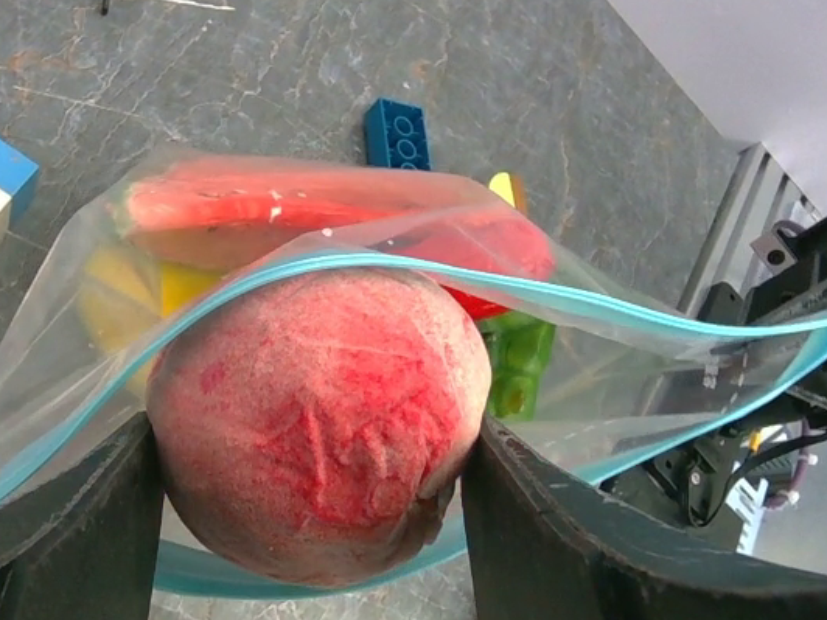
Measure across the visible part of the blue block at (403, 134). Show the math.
Physical size: about 3.6 cm
Endpoints: (366, 134), (425, 134)
Size in pixels = 425 - 366 = 59 px
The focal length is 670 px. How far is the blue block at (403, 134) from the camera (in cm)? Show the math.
Distance from the camera = focal length * physical size / size in pixels = 670 * 3.6 / 59 = 40.9 cm
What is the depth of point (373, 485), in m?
0.109
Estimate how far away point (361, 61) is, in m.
0.436
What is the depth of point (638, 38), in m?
0.608
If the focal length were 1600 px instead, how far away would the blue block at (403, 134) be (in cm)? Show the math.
Distance from the camera = focal length * physical size / size in pixels = 1600 * 3.6 / 59 = 97.6 cm
